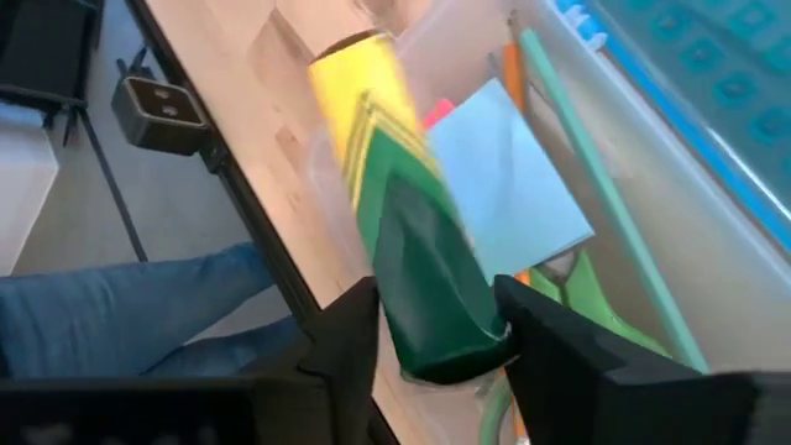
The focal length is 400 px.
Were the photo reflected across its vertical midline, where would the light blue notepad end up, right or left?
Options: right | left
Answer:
left
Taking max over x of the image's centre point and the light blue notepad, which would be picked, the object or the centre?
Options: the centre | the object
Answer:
the object
